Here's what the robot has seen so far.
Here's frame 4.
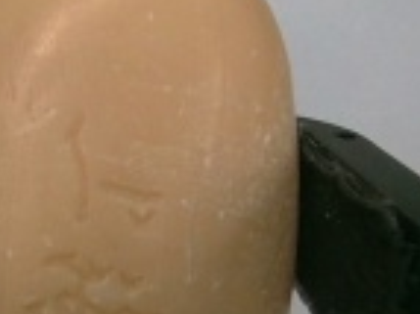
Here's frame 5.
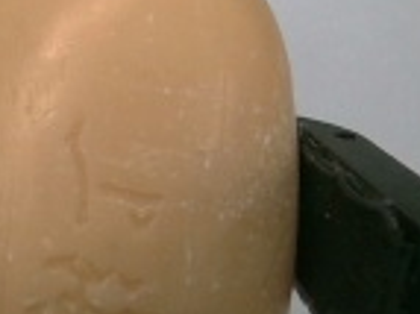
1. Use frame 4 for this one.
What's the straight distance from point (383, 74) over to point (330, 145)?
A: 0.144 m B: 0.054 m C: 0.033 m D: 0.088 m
A
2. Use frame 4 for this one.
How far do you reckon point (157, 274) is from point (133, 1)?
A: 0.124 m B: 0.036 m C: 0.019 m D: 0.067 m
B
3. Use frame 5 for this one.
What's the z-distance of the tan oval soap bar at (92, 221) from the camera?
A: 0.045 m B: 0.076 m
B
